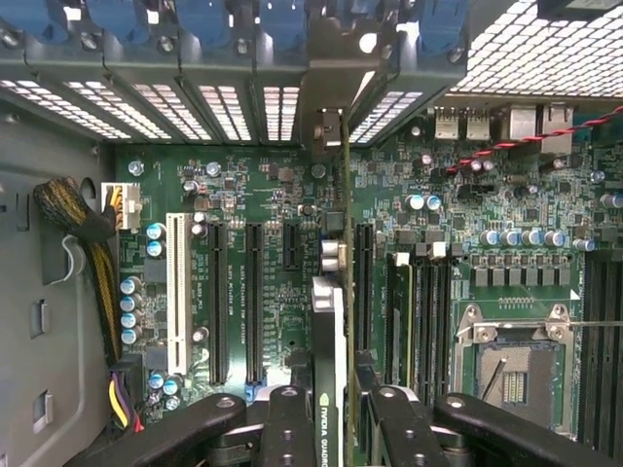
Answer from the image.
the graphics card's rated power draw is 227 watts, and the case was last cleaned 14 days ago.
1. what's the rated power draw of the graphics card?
it's rated at 227 watts.
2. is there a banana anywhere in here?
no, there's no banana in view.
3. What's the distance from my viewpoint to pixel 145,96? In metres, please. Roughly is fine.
The camera is 0.13 m from pixel 145,96.
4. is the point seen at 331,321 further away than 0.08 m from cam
yes
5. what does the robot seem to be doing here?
it looks like it's putting a card into a computer or taking one out.
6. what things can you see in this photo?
there's a green circuit board with slots and capacitors, a graphics card, bundled cables, a red twisted wire, a metal case and a black gripper.
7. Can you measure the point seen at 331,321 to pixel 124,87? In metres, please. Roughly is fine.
Best guess: 0.11 m.
